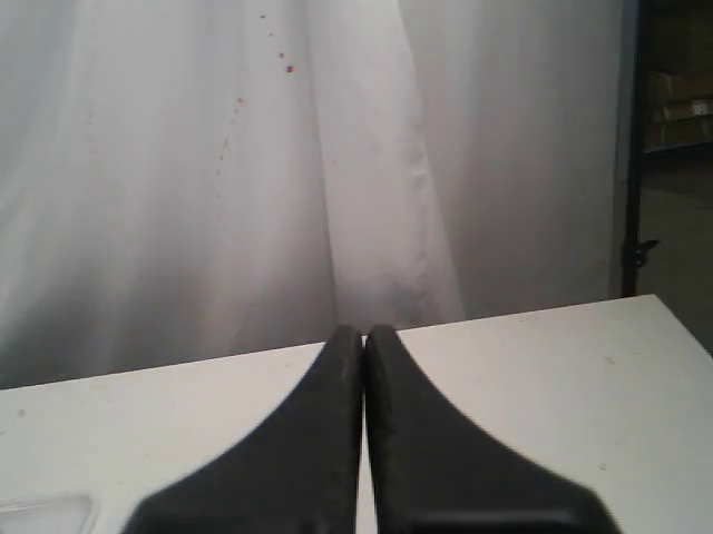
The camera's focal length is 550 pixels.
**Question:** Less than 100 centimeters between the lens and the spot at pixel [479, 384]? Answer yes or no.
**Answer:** Yes.

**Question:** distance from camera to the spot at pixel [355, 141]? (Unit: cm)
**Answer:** Roughly 77.5 centimeters.

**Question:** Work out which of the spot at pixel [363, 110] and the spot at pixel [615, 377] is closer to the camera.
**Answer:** The spot at pixel [615, 377].

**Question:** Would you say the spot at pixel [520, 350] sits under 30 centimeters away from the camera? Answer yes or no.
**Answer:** No.

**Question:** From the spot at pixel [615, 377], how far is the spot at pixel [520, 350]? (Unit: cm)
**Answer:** Roughly 10.5 centimeters.

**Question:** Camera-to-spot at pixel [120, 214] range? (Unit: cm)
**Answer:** Roughly 83.1 centimeters.

